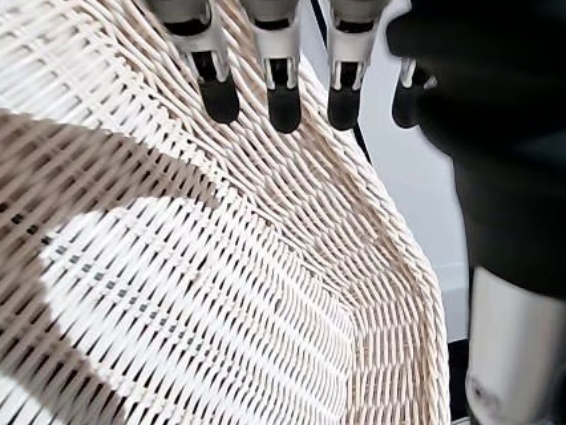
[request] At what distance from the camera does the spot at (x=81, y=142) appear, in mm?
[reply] 190 mm from the camera.
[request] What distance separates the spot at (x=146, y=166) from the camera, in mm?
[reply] That's 214 mm.
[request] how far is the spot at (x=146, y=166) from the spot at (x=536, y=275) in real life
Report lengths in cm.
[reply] It's about 19.1 cm.
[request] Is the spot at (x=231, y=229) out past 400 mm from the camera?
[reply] No.
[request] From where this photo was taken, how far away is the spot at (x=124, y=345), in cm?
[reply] I'd estimate 18.6 cm.
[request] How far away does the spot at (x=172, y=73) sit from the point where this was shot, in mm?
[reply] Somewhere near 221 mm.
